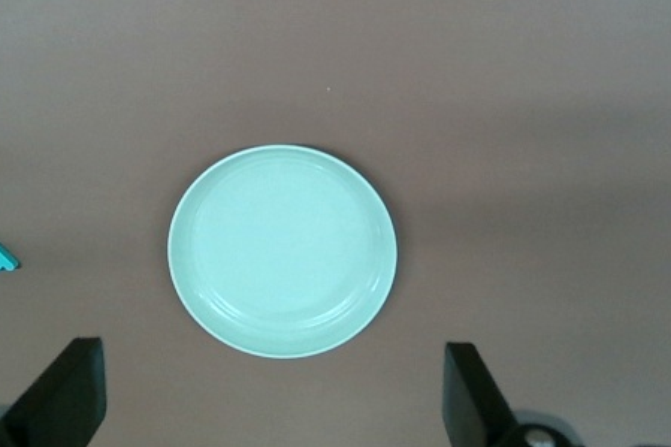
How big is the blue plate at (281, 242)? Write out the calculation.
Real span ≈ 19.8 cm
Edge pixels: (168, 251), (395, 251)
Apparent span = 395 - 168 = 227 px
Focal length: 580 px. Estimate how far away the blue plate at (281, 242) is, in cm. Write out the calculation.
Distance = focal length · real span / apparent span = 580 · 19.8 / 227 = 50.6 cm
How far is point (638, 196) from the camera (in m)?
0.507
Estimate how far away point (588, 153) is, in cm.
50.0
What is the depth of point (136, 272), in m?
0.536
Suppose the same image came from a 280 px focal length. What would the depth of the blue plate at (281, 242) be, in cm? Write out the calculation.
Distance = focal length · real span / apparent span = 280 · 19.8 / 227 = 24.4 cm
